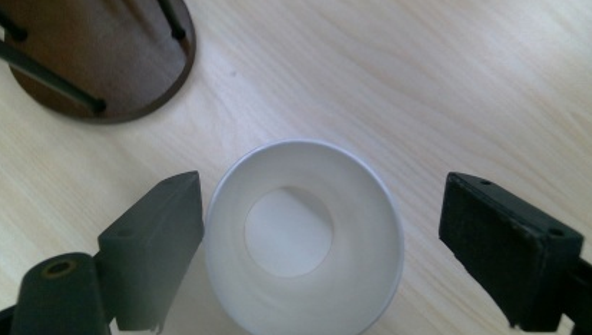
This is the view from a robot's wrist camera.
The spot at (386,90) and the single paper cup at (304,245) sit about 0.11m from each other.
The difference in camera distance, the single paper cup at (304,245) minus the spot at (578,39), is -0.04m.
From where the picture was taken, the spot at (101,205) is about 0.18m away.
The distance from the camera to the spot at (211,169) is 0.19m.
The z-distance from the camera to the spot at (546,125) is 0.22m.
